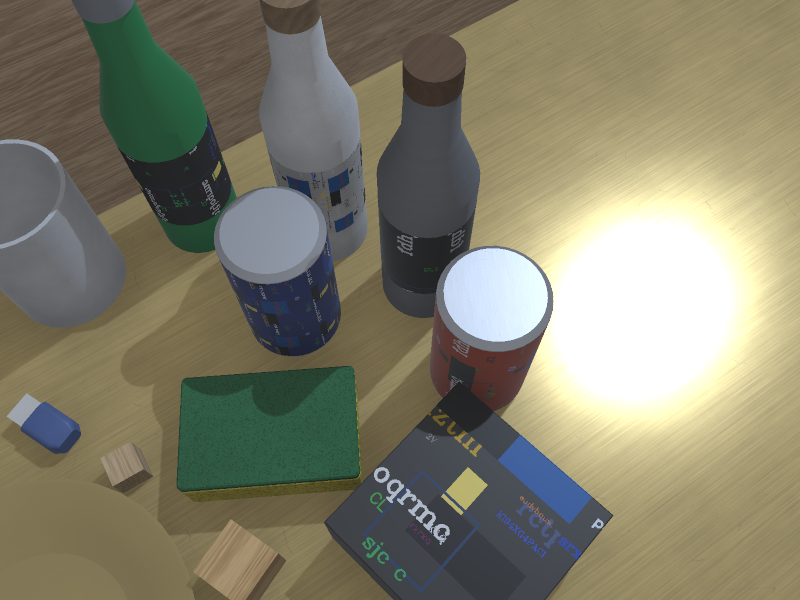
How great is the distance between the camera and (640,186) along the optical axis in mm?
601

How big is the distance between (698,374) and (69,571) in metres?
0.434

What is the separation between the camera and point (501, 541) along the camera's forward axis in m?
0.428

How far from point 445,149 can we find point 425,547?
219 millimetres

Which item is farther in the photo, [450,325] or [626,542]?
[626,542]

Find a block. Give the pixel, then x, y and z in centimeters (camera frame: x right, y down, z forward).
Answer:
(239, 564), at (-9.4, 15.5, 44.6)

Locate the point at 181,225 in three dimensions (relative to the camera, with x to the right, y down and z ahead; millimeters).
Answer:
(-155, -53, 541)

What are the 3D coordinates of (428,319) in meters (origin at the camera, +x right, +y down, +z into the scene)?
(0.021, 0.014, 0.552)

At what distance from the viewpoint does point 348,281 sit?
0.566m

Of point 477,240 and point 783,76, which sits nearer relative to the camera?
point 477,240

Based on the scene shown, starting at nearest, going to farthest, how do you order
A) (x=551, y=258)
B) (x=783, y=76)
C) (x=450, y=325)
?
(x=450, y=325)
(x=551, y=258)
(x=783, y=76)

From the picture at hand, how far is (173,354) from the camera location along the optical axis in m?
0.541

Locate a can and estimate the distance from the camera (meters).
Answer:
(280, 268), 0.433 meters

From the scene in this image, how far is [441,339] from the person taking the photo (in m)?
0.445

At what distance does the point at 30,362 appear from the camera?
1.769 ft

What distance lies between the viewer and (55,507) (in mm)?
480

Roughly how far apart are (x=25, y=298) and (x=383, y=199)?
0.838ft

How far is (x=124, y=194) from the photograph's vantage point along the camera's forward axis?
1078 millimetres

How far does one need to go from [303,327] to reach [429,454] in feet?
0.387
